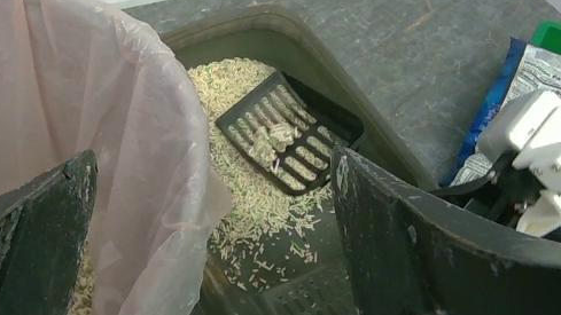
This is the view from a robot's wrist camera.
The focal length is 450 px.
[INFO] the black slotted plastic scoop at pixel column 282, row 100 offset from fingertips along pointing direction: 212mm
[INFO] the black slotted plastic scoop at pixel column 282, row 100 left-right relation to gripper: right
